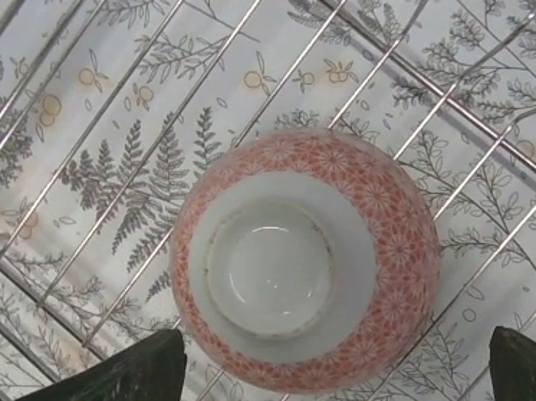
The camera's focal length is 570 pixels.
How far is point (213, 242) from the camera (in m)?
0.20
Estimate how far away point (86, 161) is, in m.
0.29
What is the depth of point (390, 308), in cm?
20.5
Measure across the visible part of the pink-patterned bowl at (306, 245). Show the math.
Actual size ≈ 10.4 cm
Edges: (171, 260), (439, 260)
Apparent size = 439 - 171 = 268 px
